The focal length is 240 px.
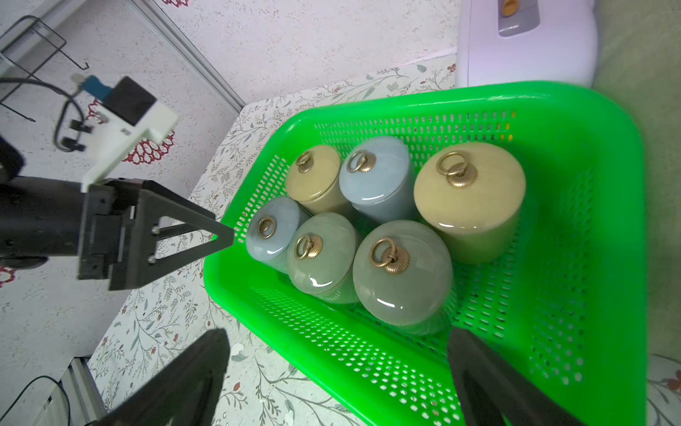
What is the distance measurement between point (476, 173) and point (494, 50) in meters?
0.14

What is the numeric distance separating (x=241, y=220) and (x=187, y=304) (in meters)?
0.23

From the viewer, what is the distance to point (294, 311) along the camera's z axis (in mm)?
268

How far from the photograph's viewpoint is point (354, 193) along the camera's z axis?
0.25 meters

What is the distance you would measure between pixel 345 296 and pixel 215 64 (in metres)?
0.75

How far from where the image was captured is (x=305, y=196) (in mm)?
284

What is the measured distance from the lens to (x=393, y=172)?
0.770 feet

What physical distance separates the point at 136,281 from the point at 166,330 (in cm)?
35.5

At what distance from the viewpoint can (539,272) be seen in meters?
0.21

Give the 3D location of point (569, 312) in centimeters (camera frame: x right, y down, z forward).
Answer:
(14.8, 6.2, 15.1)

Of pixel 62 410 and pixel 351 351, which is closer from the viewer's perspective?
pixel 351 351

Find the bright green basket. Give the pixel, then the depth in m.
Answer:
[619,221], 0.135 m

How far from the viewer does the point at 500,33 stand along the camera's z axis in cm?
23.6

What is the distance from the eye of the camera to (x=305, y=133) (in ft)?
1.23

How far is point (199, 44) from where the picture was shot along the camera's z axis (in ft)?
2.13

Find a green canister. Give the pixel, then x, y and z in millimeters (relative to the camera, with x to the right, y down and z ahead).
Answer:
(402, 272), at (48, 44, 177)

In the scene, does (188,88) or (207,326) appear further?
(188,88)

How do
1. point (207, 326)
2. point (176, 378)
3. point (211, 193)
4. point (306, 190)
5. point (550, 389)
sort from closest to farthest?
point (176, 378)
point (550, 389)
point (306, 190)
point (207, 326)
point (211, 193)

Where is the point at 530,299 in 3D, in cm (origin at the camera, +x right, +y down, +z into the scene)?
(16.8, 7.3, 20.6)
